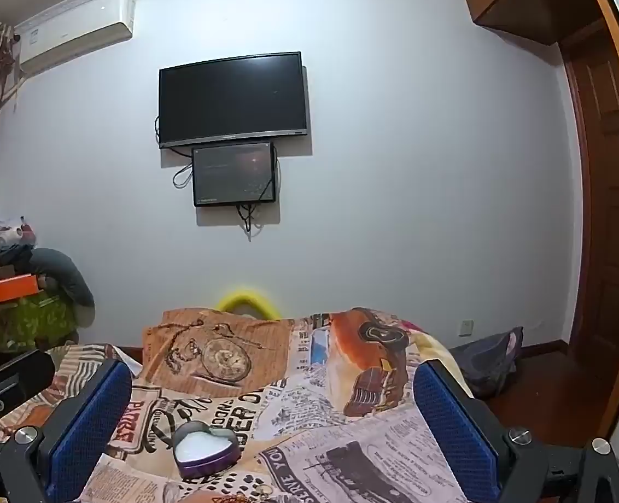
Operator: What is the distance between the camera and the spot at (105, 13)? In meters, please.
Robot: around 1.295 m
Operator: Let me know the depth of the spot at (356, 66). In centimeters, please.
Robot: around 154.4 cm
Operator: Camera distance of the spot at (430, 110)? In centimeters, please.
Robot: around 158.4 cm
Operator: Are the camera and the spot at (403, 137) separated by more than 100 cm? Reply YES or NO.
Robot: YES
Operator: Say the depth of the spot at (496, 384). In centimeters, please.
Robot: around 142.0 cm
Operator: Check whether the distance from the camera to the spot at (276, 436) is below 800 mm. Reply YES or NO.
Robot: YES
